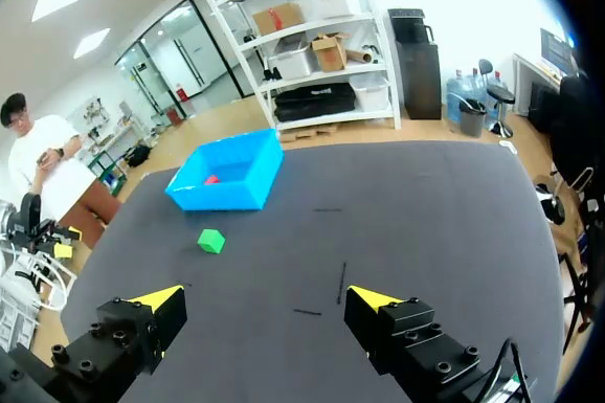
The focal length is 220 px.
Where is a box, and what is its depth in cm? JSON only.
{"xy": [223, 198], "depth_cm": 40.5}
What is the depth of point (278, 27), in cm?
121.2
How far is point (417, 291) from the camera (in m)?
0.211
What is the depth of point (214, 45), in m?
2.780
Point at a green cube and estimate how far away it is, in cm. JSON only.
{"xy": [213, 241], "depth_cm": 36.3}
